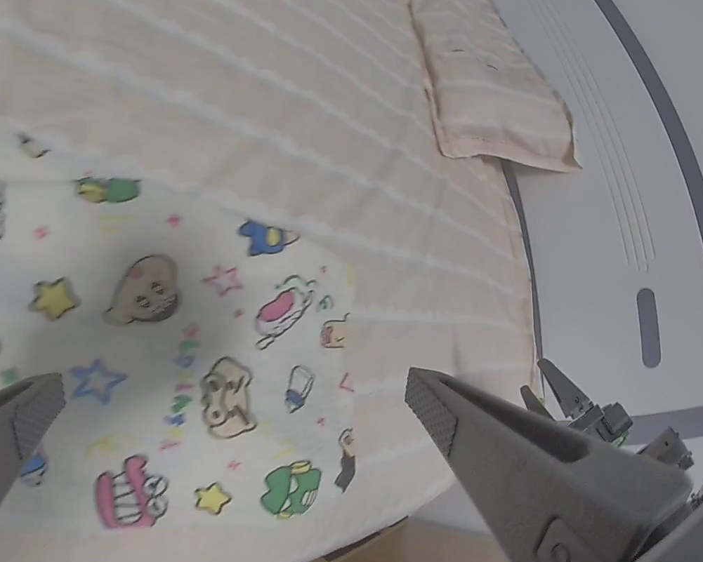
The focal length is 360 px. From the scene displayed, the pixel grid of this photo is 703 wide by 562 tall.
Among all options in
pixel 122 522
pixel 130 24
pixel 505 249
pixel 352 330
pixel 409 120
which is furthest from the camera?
pixel 505 249

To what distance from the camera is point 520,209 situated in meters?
0.903

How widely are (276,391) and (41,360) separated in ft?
0.499

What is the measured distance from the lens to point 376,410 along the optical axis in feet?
1.283

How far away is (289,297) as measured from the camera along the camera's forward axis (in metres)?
0.264

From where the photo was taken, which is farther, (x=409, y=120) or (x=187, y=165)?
(x=409, y=120)

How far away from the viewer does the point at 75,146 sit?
17.7cm

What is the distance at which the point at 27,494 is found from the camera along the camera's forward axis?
0.123 m

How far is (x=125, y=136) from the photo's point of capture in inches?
8.09

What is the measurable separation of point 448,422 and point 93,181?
208mm

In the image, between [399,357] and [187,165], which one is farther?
[399,357]

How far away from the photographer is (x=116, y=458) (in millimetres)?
162

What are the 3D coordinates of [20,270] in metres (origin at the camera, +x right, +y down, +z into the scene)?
(-0.159, 0.003, 0.131)

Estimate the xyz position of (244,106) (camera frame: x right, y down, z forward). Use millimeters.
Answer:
(-92, -158, 296)

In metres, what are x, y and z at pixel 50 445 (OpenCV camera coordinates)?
(-0.138, 0.092, 0.136)

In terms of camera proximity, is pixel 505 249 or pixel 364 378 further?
pixel 505 249

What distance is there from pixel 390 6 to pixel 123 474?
2.730 feet

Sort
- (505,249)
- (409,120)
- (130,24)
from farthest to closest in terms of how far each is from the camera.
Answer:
(505,249)
(409,120)
(130,24)

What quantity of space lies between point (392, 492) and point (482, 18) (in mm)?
1030

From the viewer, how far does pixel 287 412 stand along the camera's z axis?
251 millimetres

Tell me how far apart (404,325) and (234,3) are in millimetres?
416

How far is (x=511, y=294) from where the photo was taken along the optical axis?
813 millimetres

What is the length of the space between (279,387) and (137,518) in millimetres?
123
